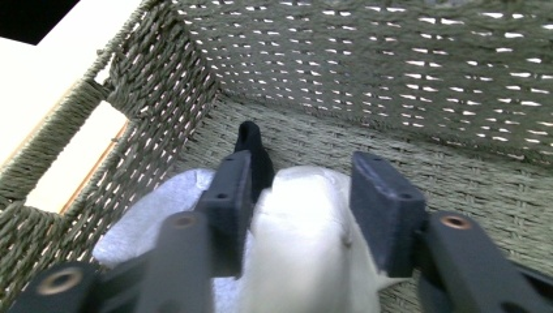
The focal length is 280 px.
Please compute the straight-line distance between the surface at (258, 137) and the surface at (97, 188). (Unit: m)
0.122 metres
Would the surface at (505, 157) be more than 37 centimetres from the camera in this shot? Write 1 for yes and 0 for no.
0
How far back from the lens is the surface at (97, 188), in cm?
20.3 centimetres
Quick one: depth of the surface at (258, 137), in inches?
8.5 inches
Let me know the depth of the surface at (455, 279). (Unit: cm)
5.3 centimetres
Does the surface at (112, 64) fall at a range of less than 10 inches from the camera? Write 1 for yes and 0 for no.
1
